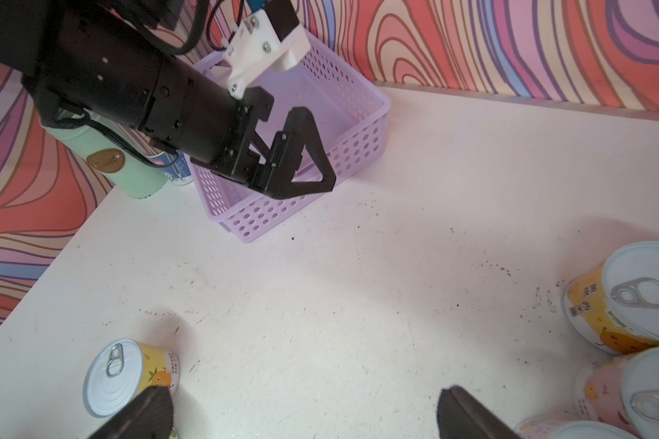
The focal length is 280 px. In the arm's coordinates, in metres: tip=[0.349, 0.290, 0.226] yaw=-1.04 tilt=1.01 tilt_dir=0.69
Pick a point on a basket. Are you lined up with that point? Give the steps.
Basket: at (282, 213)
Where the gripper would land if lowered straight down: (362, 412)
Gap right in the image ≈ -0.089 m
Gap up in the image ≈ 0.225 m
Image right, in the arm's axes = (cos(yaw), sin(yaw)) = (cos(-1.04), sin(-1.04)) = (0.506, -0.862)
Image up, in the arm's axes = (-sin(yaw), cos(yaw)) = (0.862, 0.506)
Move = gap right × image right + gap up × image up = -0.089 × (0.506, -0.862) + 0.225 × (0.862, 0.506) = (0.149, 0.191) m
Target = tip + move = (0.349, 0.290) + (0.149, 0.191) = (0.498, 0.481) m
Distance to move = √(0.149² + 0.191²) = 0.242 m
Lined up (within 0.02 m)? 0.242 ≥ 0.02, so no
